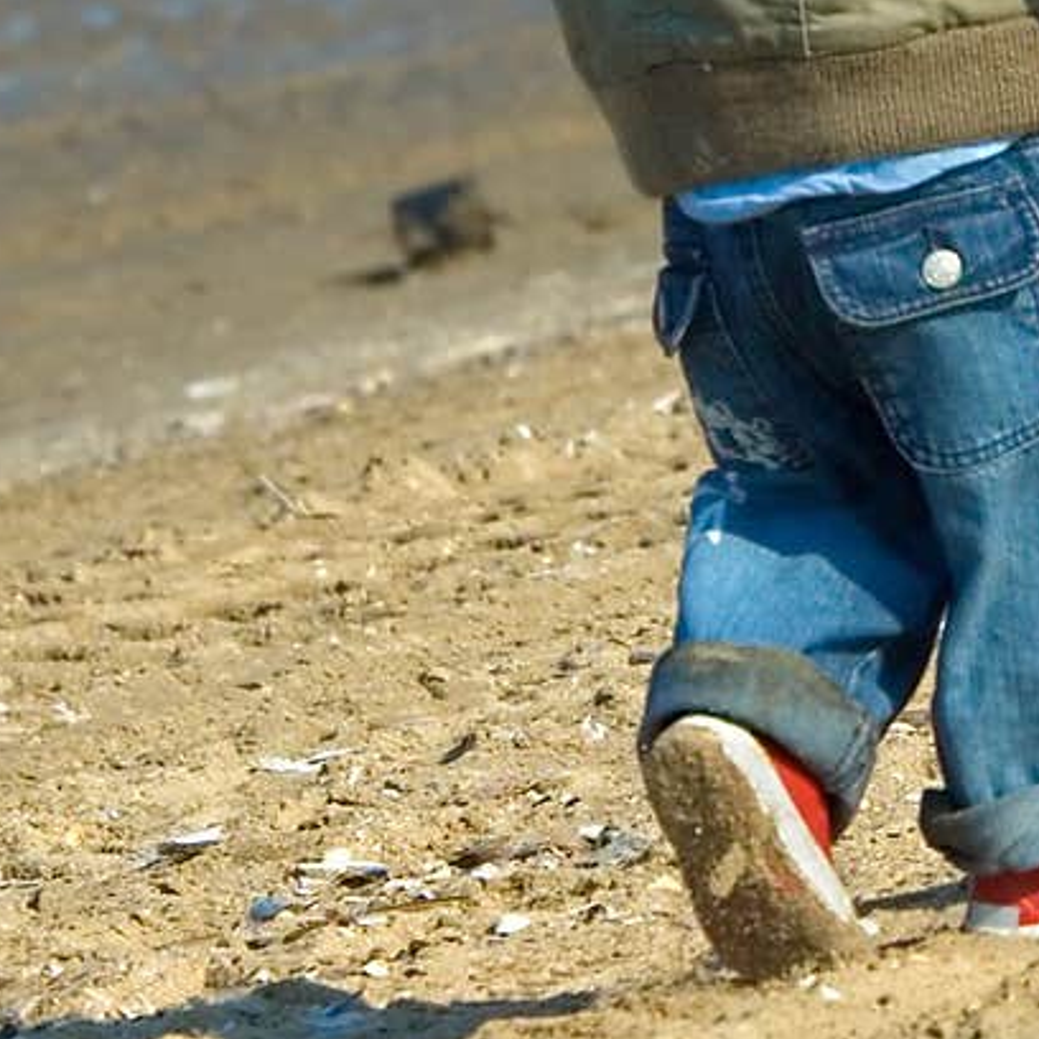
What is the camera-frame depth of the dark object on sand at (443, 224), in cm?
2004.7
